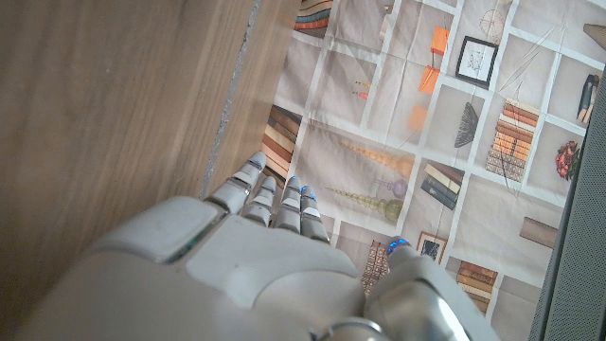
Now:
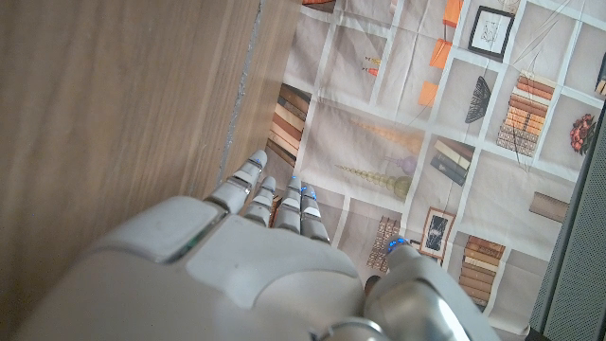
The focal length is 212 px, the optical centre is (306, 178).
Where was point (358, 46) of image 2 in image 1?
[348, 71]
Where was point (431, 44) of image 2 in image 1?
[419, 71]
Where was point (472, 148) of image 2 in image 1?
[462, 172]
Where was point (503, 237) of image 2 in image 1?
[495, 262]
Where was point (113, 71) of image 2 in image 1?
[54, 119]
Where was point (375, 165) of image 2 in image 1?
[366, 188]
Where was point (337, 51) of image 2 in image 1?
[328, 75]
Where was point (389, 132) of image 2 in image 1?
[380, 155]
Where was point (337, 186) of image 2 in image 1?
[327, 208]
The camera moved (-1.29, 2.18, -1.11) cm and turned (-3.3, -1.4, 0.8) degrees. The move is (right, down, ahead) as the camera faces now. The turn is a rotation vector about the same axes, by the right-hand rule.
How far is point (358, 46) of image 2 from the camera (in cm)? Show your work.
In image 1: (348, 71)
Lens distortion: small, but non-square pixels can throw off triangulation
Depth ≈ 54.1 cm
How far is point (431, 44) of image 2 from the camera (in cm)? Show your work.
In image 1: (419, 71)
Lens distortion: small, but non-square pixels can throw off triangulation
Depth ≈ 53.7 cm
